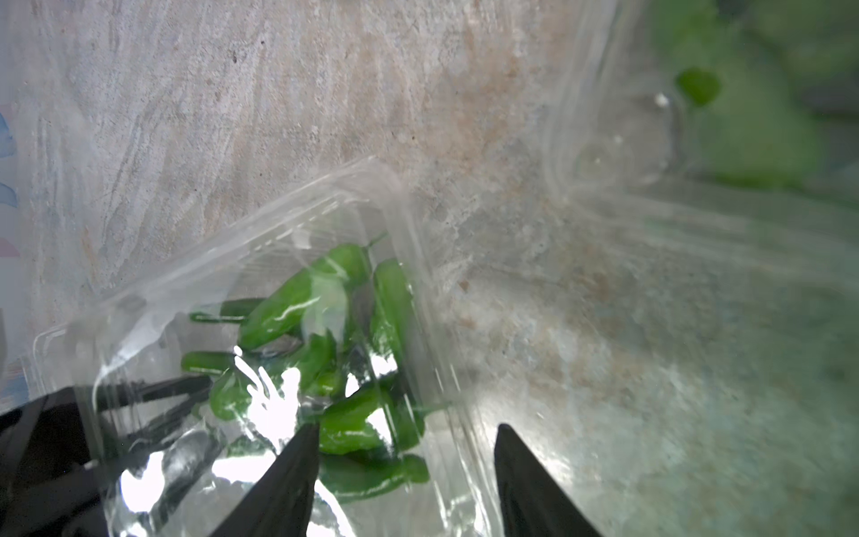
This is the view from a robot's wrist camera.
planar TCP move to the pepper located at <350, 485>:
3.0 cm to the left, then 5.8 cm down
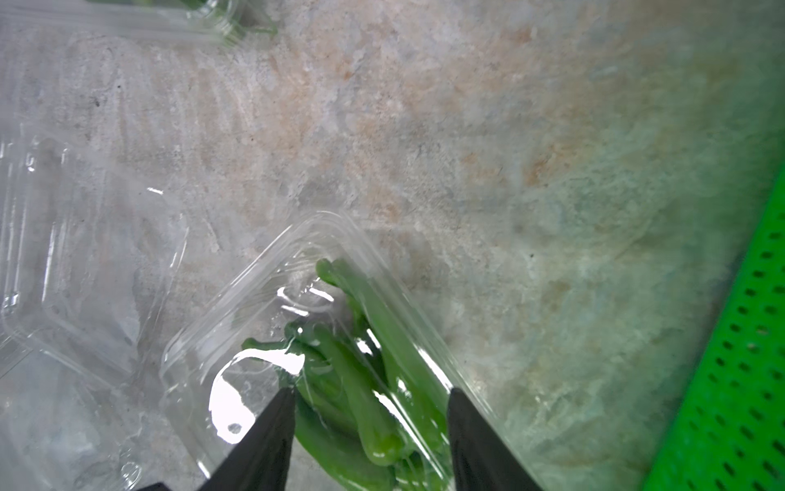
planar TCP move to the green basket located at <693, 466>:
13.5 cm to the right, then 4.4 cm down
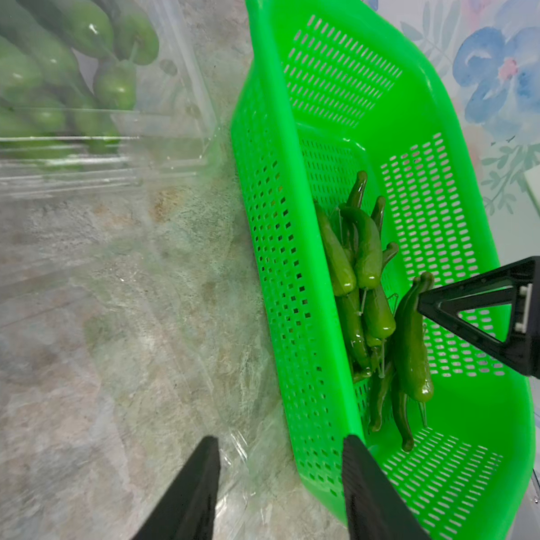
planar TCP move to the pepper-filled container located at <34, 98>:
11.8 cm to the left, then 9.4 cm up
